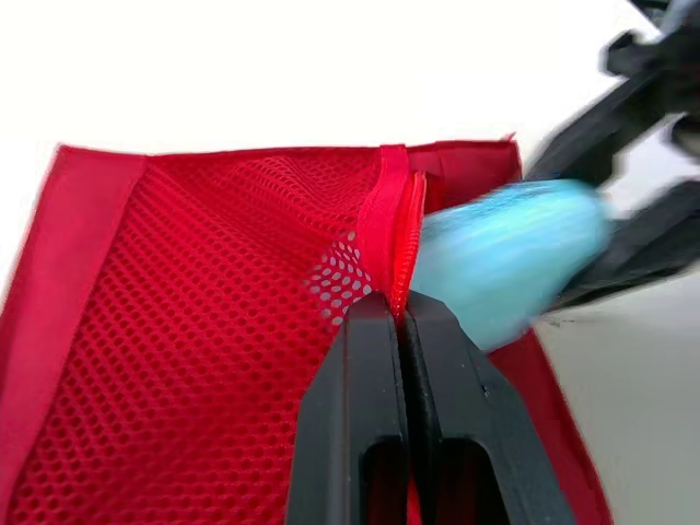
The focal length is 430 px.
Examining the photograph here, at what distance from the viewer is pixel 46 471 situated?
4.52 inches

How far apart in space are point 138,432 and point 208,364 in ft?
0.08

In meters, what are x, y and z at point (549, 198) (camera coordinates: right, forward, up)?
(0.056, 0.121, 0.019)

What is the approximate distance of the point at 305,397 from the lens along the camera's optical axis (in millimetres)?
65

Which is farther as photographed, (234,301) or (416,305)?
(234,301)

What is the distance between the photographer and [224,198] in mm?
161

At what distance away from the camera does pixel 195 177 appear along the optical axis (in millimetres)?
168

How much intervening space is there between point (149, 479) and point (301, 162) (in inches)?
4.64

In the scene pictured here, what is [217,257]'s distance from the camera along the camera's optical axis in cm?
14.3

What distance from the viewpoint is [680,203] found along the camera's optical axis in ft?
0.35

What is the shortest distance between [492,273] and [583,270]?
1.00 inches

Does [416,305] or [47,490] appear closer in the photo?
[416,305]

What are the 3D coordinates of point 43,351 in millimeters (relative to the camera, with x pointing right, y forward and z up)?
(-99, 136, -28)

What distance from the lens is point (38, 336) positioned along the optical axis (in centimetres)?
14.1

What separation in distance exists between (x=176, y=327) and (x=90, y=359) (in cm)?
2.9

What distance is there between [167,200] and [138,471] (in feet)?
0.31

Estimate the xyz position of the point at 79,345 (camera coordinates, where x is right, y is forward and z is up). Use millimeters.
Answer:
(-87, 136, -26)

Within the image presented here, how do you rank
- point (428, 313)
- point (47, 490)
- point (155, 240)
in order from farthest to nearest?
point (155, 240), point (47, 490), point (428, 313)

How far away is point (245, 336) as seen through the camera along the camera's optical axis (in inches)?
4.84

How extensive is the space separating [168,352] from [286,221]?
5.5 cm

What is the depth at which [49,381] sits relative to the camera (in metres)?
0.13

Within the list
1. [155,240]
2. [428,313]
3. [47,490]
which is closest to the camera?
[428,313]
